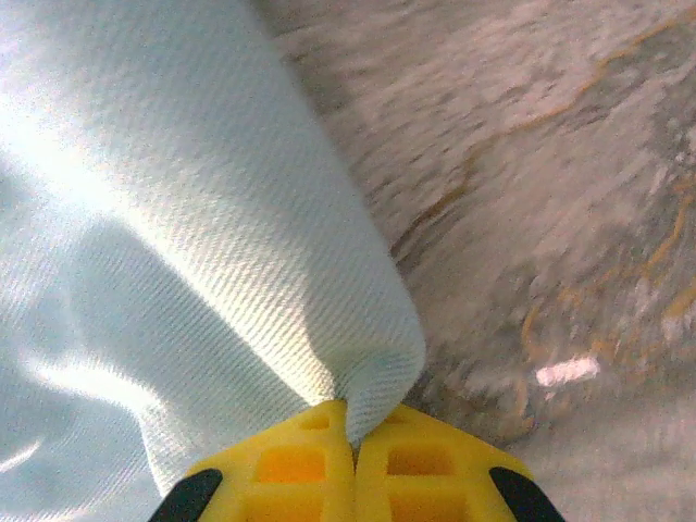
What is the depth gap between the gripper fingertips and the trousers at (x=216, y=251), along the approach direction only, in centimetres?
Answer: 2.1 centimetres
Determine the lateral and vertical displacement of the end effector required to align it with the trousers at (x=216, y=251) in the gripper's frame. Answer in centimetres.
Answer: 3.2 centimetres left / 3.2 centimetres up
